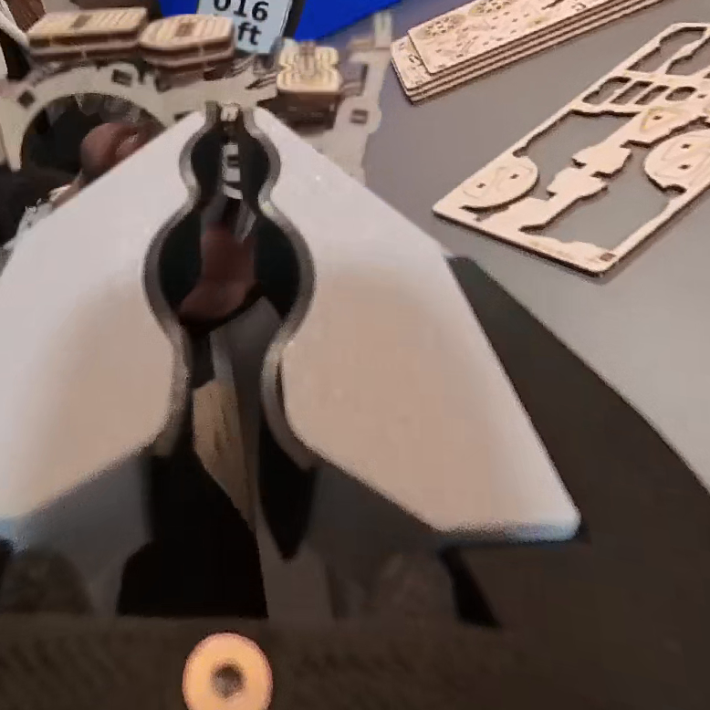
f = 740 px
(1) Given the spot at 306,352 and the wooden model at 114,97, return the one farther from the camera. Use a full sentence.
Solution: When the spot at 306,352 and the wooden model at 114,97 are compared by camera distance, the farther is the wooden model at 114,97.
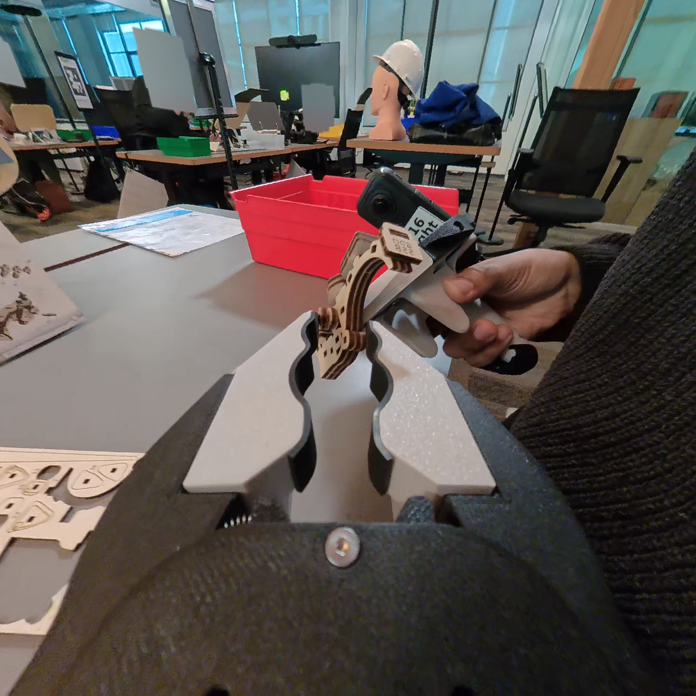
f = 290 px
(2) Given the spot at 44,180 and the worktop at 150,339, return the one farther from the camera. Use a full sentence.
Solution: When the spot at 44,180 and the worktop at 150,339 are compared by camera distance, the farther is the spot at 44,180.
